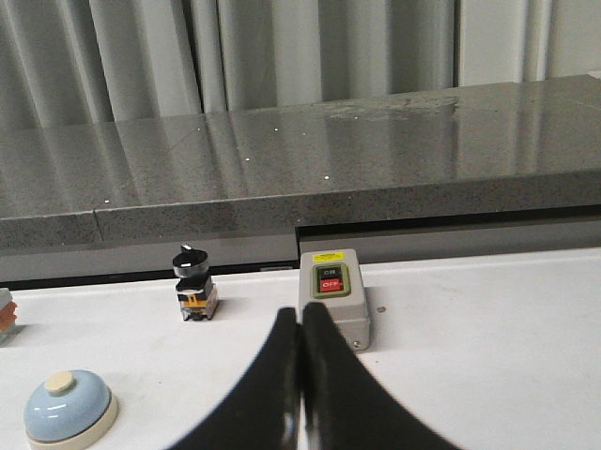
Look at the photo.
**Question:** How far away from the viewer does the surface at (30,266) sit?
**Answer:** 57.3 centimeters

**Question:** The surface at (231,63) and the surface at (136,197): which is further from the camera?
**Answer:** the surface at (231,63)

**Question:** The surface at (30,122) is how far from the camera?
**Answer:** 116.4 centimeters

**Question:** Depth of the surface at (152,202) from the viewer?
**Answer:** 52.9 centimeters

